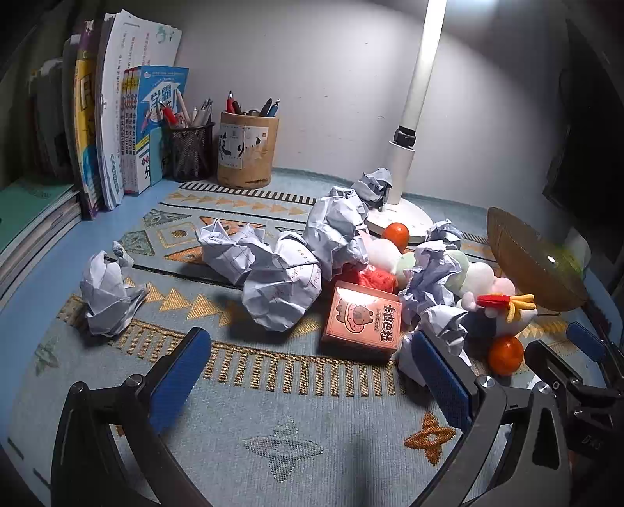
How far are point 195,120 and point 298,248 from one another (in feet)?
1.035

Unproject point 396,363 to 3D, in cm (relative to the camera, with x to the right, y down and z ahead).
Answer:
(6.8, 8.1, 16.7)

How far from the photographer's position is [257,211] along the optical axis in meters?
0.317

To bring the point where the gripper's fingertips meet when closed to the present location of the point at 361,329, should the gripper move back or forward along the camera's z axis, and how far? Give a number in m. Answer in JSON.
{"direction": "forward", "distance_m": 0.034}

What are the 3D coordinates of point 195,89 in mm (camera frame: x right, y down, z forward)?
(-216, -324, 333)

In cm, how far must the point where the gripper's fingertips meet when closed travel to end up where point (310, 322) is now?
6.1

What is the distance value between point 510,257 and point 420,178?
0.816 ft

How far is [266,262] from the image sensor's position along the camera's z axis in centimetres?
16.1

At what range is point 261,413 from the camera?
12.3 centimetres

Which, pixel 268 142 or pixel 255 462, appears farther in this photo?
pixel 268 142

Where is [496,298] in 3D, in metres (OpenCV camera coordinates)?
(0.161, 0.033, 0.158)

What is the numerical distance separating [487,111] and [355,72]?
292mm

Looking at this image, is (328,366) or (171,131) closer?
(328,366)

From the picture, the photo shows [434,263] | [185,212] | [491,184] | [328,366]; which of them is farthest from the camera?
[491,184]

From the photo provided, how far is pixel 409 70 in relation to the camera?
0.304 meters

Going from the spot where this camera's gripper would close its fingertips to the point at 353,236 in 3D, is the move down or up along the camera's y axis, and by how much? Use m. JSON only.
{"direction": "up", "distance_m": 0.053}

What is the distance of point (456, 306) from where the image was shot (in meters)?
0.212

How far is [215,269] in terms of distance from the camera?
0.667 feet

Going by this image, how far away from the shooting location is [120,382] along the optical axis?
0.358 feet

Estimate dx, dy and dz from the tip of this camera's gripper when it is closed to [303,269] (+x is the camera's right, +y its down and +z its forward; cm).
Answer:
(-0.4, -2.8, 3.3)

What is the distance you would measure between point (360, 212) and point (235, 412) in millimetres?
247

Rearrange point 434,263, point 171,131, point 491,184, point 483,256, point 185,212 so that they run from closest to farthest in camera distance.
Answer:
1. point 434,263
2. point 185,212
3. point 171,131
4. point 483,256
5. point 491,184

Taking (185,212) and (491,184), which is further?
(491,184)

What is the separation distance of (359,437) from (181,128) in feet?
1.485

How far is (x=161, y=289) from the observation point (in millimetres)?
182

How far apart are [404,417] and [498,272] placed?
0.325 metres

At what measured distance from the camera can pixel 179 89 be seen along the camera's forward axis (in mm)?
304
